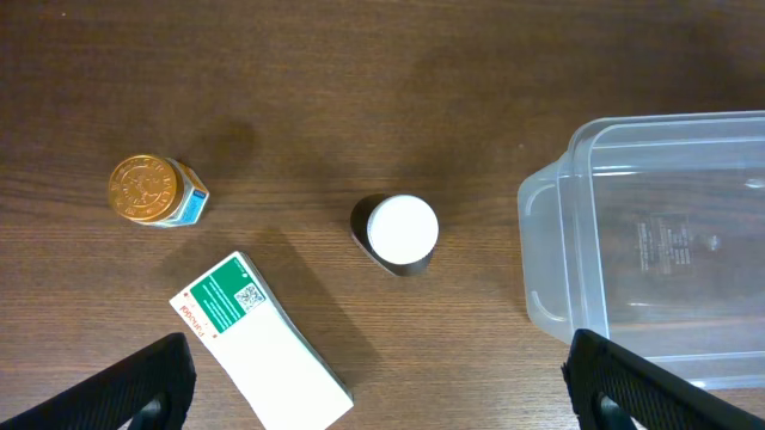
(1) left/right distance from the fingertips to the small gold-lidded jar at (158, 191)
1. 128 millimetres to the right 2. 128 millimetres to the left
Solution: 2. 128 millimetres to the left
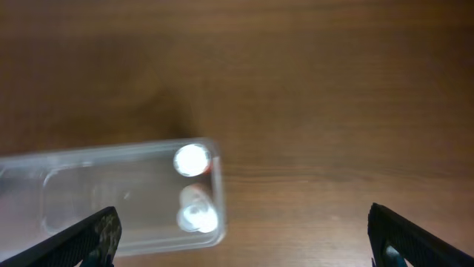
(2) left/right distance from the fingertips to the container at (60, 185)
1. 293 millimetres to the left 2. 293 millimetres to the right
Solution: 1. 293 millimetres to the left
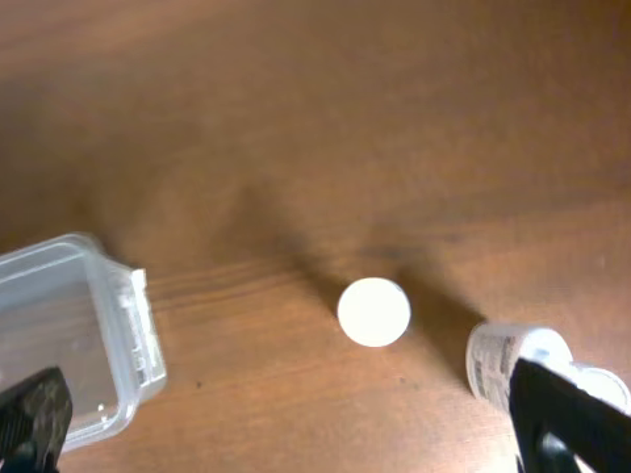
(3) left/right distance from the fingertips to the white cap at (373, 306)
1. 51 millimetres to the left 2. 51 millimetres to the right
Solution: 2. 51 millimetres to the right
